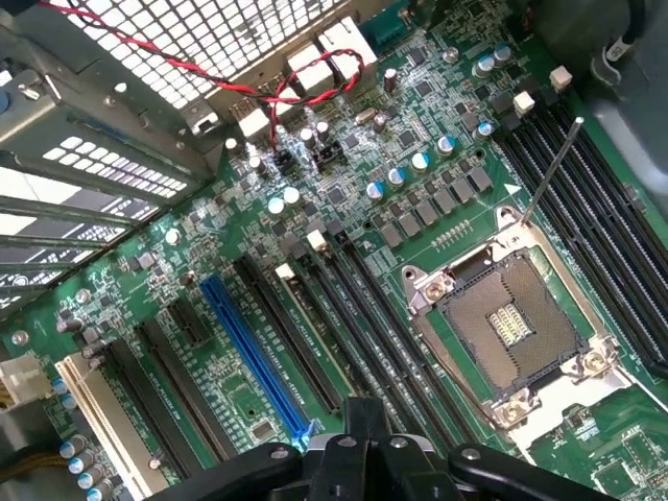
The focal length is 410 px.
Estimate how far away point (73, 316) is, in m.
0.219
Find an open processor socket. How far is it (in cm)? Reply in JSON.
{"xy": [507, 318], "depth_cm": 20.4}
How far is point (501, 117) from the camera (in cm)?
20.3
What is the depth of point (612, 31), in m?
0.170
